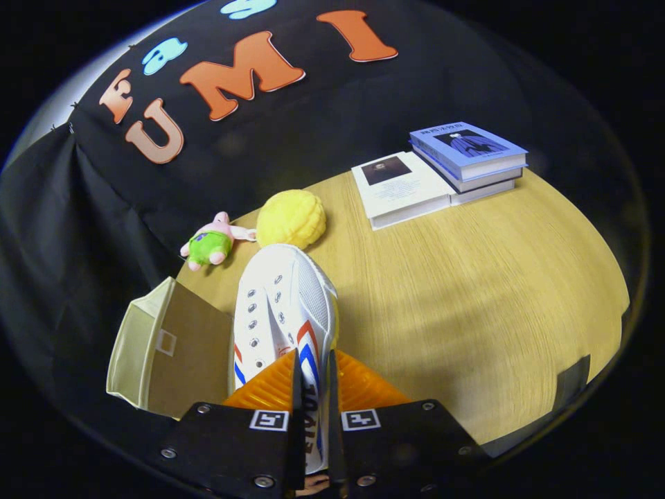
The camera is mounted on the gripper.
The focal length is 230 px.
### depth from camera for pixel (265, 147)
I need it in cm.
Its depth is about 68.2 centimetres.

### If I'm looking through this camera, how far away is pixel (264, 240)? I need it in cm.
Pixel (264, 240) sits about 43.7 centimetres away.

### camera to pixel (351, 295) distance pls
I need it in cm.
Estimated at 34.9 centimetres.

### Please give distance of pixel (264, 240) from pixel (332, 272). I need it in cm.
Estimated: 15.5 centimetres.

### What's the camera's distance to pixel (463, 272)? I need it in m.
Maybe 0.288 metres.

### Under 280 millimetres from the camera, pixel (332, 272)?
no

